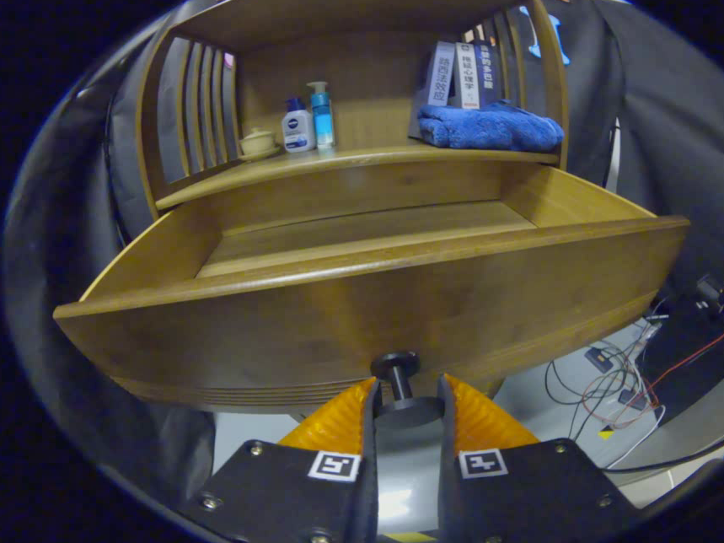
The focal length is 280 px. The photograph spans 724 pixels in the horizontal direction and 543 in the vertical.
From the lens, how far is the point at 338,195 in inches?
16.00

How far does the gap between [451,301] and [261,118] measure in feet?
2.111

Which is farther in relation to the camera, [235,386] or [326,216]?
[326,216]

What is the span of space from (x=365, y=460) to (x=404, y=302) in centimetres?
7.6

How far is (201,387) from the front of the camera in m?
0.148

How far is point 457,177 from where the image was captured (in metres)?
0.400

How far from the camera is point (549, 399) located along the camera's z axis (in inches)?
23.22

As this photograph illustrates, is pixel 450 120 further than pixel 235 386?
Yes

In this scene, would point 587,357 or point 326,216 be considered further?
point 587,357

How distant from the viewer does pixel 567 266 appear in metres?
0.115

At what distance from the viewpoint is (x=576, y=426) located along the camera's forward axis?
485 mm

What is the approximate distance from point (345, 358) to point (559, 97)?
41.6cm

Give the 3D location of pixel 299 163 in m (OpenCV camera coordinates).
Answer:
(-0.073, -0.134, 0.278)

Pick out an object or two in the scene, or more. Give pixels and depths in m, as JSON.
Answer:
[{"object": "drawer knob", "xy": [396, 367], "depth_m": 0.135}, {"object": "countertop", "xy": [339, 164], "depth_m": 0.271}]

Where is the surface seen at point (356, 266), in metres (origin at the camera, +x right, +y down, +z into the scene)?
(-0.002, -0.003, 0.110)

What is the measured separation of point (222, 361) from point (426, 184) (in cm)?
38.7

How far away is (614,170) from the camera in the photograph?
62.8cm

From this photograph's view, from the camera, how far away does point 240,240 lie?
15.88 inches
